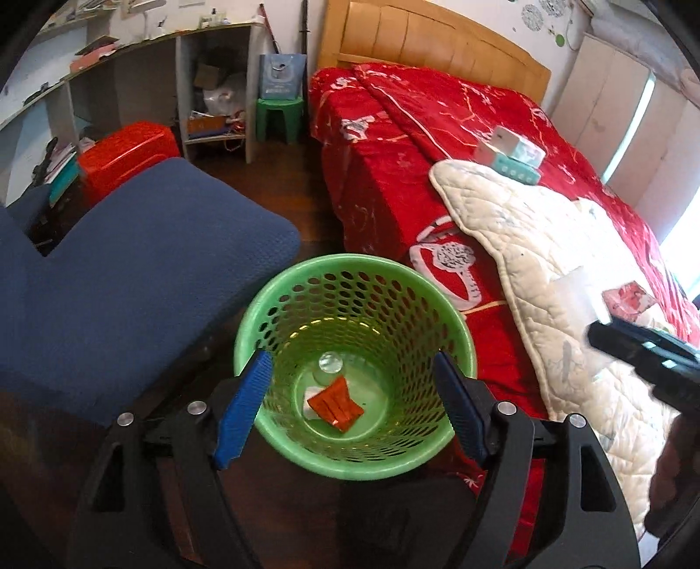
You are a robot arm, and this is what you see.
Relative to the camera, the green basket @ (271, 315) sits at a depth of 32.0 cm.
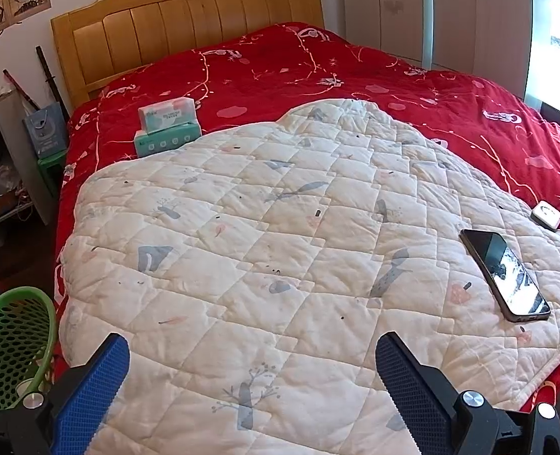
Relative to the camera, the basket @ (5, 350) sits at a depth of 41.0 cm.
